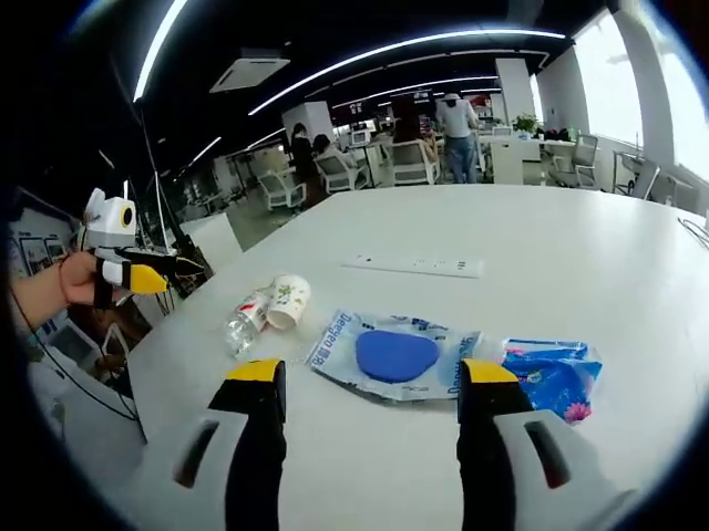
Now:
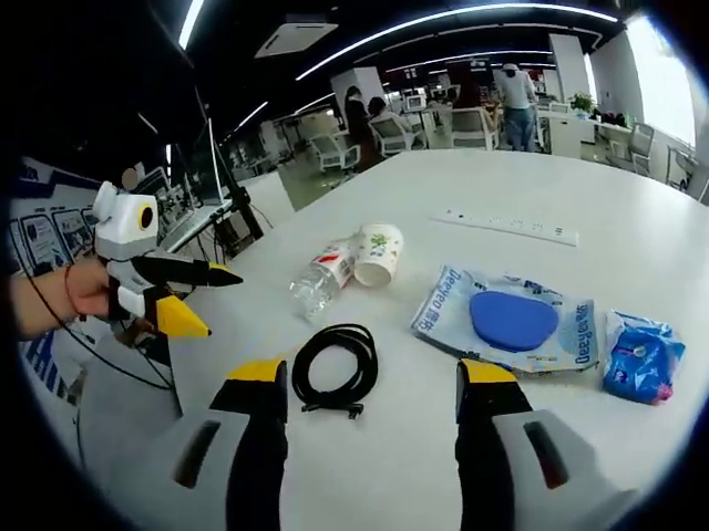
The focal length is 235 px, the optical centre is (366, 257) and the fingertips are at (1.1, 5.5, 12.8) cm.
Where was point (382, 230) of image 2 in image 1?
[289, 281]
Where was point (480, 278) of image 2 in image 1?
[369, 319]
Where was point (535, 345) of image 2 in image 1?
[412, 377]
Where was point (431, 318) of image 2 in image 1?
[323, 355]
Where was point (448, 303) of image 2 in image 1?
[338, 342]
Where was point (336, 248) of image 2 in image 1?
[254, 297]
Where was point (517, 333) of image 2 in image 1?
[396, 366]
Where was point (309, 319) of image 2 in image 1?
[236, 356]
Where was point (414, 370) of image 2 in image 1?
[312, 399]
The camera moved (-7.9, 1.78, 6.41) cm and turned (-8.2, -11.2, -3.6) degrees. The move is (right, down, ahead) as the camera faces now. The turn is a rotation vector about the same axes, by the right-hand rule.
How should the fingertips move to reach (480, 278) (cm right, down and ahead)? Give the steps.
In image 1: (369, 319)
Lens distortion: too large to triangulate
Estimated depth ≈ 27.3 cm
Right of the camera ≈ 14.5 cm
Down from the camera ≈ 2.6 cm
From the fingertips = (right, down, depth) − fingertips = (14.5, 2.6, 27.3) − (1.1, 5.5, 12.8) = (13.4, -2.9, 14.5) cm
Is that point where the fingertips would close? no
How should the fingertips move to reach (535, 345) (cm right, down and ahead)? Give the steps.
In image 1: (412, 377)
Lens distortion: too large to triangulate
Estimated depth ≈ 17.7 cm
Right of the camera ≈ 17.0 cm
Down from the camera ≈ 8.9 cm
From the fingertips = (right, down, depth) − fingertips = (17.0, 8.9, 17.7) − (1.1, 5.5, 12.8) = (15.9, 3.4, 4.9) cm
Is that point where the fingertips would close? no
